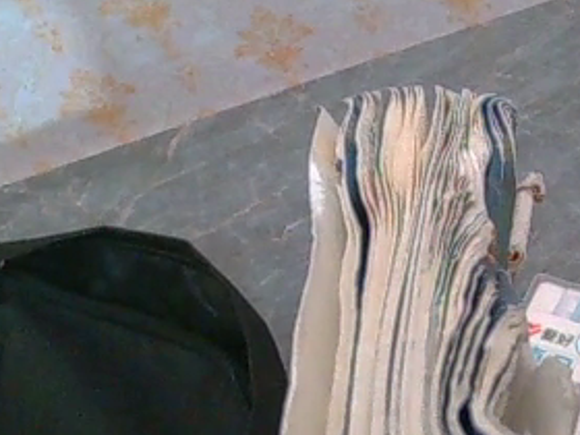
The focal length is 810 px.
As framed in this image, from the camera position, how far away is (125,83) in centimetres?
64.6

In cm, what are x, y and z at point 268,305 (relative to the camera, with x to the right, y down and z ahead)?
(-1.2, 5.3, 48.9)

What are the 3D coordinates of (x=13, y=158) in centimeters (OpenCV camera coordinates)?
(-21.1, -4.3, 69.0)

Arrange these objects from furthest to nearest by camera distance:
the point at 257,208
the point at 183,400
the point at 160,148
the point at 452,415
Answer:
the point at 160,148, the point at 257,208, the point at 183,400, the point at 452,415

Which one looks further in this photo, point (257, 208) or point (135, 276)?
point (257, 208)

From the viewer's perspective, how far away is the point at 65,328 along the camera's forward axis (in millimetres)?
449

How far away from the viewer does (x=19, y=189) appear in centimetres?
68.2

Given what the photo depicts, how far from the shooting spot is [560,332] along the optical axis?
38.8cm

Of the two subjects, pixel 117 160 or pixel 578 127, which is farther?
pixel 117 160

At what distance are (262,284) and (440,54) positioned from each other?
0.23m

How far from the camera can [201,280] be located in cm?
42.2

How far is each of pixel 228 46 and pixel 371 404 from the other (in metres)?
0.57

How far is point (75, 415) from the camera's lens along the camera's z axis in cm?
41.1

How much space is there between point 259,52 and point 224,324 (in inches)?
10.59

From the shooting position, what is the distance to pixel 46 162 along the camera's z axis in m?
0.69

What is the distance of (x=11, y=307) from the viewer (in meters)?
0.46

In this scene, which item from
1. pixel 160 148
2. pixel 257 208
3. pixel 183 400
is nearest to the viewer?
pixel 183 400

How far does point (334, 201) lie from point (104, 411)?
34.6cm

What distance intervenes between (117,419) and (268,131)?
26.9 cm

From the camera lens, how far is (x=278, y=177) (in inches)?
22.46

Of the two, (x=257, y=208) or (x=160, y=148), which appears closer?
(x=257, y=208)

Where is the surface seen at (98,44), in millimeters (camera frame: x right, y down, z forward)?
(-131, -120, 625)
